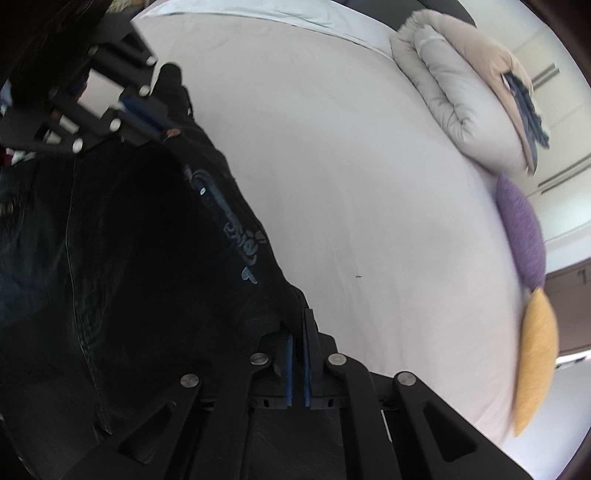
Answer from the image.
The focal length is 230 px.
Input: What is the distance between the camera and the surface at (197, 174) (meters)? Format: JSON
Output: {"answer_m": 0.109}
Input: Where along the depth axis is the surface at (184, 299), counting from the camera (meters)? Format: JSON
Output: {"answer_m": 0.157}
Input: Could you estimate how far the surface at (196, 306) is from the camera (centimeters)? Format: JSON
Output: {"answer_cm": 15.8}
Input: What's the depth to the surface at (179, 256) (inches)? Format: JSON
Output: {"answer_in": 6.2}
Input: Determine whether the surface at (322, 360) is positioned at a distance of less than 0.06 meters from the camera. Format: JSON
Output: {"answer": false}
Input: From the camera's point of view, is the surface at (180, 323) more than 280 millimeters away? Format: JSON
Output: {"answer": false}
